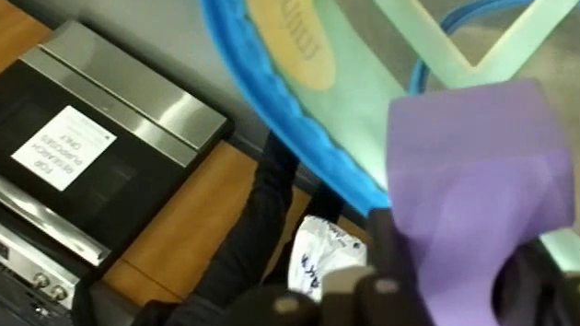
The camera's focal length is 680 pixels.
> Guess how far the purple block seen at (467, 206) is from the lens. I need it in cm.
The camera is 14.7 cm from the purple block seen at (467, 206).
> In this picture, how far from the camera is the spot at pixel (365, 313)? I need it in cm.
Depth: 11.7 cm.
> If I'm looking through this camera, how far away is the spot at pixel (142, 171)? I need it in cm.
About 234.7 cm.
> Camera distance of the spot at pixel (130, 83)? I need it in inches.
100.4 in or so.
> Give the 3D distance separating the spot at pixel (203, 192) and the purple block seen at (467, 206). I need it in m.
It's about 2.244 m.
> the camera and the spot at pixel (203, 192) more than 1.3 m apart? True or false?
true
